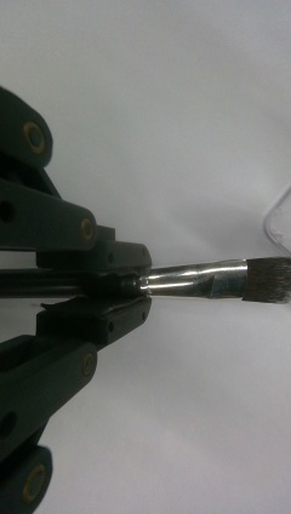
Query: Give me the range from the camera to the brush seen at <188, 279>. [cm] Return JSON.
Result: {"answer_cm": 8.3}
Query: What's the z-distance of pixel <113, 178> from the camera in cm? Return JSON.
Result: {"answer_cm": 11.8}
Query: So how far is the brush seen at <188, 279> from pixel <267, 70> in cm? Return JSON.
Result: {"answer_cm": 10.5}
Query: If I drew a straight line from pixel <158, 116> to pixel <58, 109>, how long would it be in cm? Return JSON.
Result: {"answer_cm": 4.4}
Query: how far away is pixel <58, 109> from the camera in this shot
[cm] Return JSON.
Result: {"answer_cm": 11.4}
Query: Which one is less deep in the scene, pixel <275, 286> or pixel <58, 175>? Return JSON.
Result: {"answer": "pixel <275, 286>"}
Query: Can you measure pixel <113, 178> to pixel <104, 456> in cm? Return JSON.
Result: {"answer_cm": 13.3}
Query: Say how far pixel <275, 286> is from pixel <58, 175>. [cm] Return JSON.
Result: {"answer_cm": 9.7}
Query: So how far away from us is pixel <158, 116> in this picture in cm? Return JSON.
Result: {"answer_cm": 11.6}
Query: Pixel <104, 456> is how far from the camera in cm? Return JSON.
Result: {"answer_cm": 12.7}
